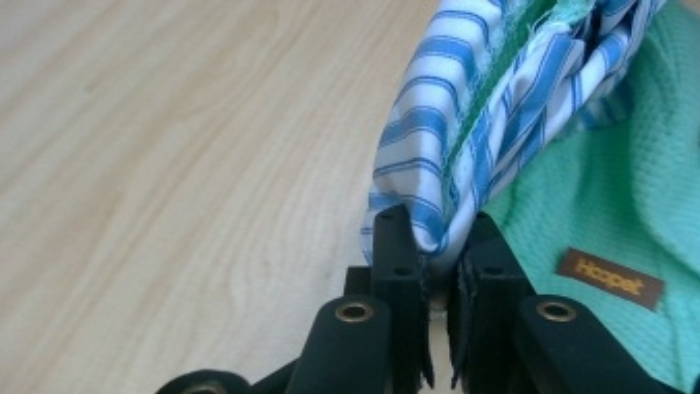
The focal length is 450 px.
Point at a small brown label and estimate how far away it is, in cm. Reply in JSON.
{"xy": [634, 285], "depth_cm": 13.9}
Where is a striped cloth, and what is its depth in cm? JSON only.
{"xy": [514, 61], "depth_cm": 9.1}
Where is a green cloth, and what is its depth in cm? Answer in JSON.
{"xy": [688, 191], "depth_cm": 14.7}
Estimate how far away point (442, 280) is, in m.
0.09
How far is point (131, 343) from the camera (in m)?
0.16
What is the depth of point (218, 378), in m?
0.06
